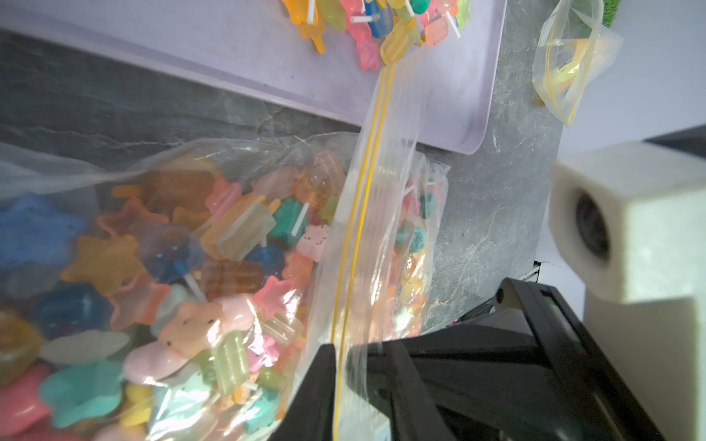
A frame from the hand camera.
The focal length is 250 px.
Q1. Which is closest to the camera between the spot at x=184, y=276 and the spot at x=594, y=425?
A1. the spot at x=594, y=425

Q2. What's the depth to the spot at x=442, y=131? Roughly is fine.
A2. about 23 cm

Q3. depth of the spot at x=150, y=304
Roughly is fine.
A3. about 9 cm

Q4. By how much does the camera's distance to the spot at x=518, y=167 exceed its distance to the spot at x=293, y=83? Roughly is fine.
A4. about 25 cm

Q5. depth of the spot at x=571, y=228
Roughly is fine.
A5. about 7 cm

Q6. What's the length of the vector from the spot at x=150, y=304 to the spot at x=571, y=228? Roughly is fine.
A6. about 15 cm

